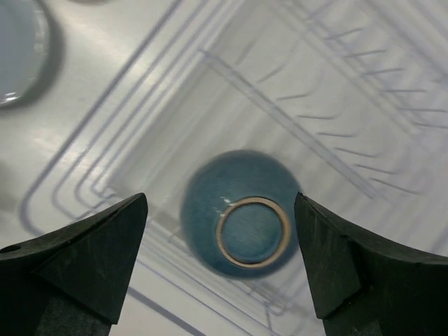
Question: Along the approach direction, how far must the gripper still advance to reach the bowl near [239, 223]?
Answer: 36 mm

Question: Need the left-right offset of the dish rack near [330, 87] wrt the fingertips.
Answer: right 127 mm

Question: To grab the bowl near [239, 223], do I steer left or right?
Answer: right

Question: What's the forward offset of the dish rack near [330, 87] from the fingertips along the tool axis?
Answer: 208 mm

